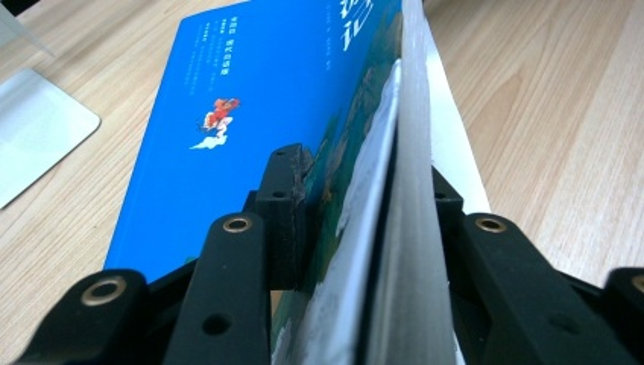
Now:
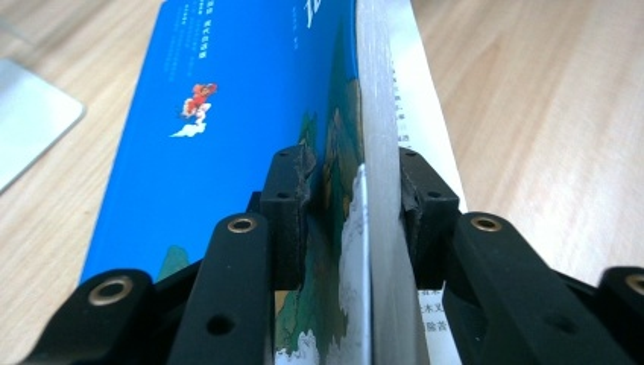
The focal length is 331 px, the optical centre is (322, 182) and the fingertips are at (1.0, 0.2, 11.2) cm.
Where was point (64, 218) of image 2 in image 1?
[72, 231]
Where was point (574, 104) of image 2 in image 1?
[601, 140]
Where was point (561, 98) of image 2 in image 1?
[586, 133]
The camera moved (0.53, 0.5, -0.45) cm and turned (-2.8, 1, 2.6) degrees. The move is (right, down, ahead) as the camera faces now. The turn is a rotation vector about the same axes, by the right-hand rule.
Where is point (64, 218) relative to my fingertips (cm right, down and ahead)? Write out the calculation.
In image 1: (72, 231)
Lens distortion: small
Without the rotation = (72, 231) rotated by (2.8, -1, -2.6) degrees = (67, 227)
Disparity in y = 227 - 218 = 9 px, too small to triangulate
Depth by eye ≈ 19.6 cm
Right of the camera = (x - centre x) * depth / focal length = (64 - 322) * 19.6 / 331 = -15.3 cm
Down from the camera = (y - centre y) * depth / focal length = (218 - 182) * 19.6 / 331 = 2.1 cm
Offset = (right, down, depth) - fingertips = (-15.3, 2.1, 19.6) - (1.0, 0.2, 11.2) = (-16.3, 1.9, 8.4) cm
If I closed now, would that point be between the fingertips? no
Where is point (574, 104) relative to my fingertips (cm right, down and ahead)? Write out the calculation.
In image 1: (601, 140)
Lens distortion: small
Without the rotation = (601, 140) rotated by (2.8, -1, -2.6) degrees = (591, 112)
Disparity in x = 591 - 574 = 17 px
Pixels from centre = 591 - 322 = 269 px
Depth = (focal length * move right - pixels from centre * move ahead) / disparity = (331 * 0.53 - 269 * (-0.45)) / 17 = (175.43 - (-121.05)) / 17 = 296.48 / 17 = 17.4 cm
Right of the camera ≈ 13.5 cm
Down from the camera ≈ -4.2 cm
Offset = (right, down, depth) - fingertips = (13.5, -4.2, 17.4) - (1.0, 0.2, 11.2) = (12.5, -4.4, 6.2) cm
If I closed now, would that point be between the fingertips? no
